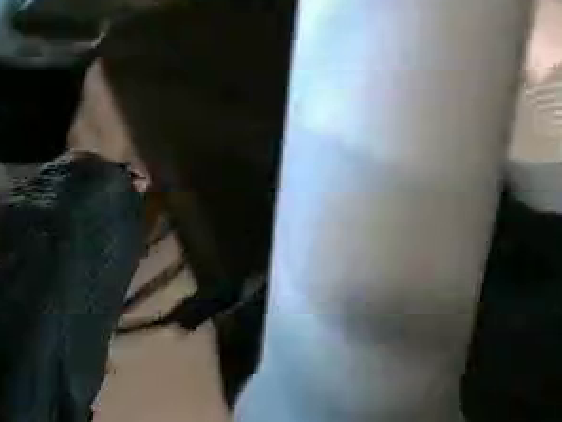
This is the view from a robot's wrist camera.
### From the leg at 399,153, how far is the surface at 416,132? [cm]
0.3 cm.

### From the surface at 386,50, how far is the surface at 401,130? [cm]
0.9 cm.

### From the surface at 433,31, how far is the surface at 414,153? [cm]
1.4 cm.

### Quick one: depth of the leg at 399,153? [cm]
8.3 cm.

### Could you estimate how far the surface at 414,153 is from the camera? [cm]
8.3 cm.

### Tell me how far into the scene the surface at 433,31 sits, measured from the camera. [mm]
81 mm.

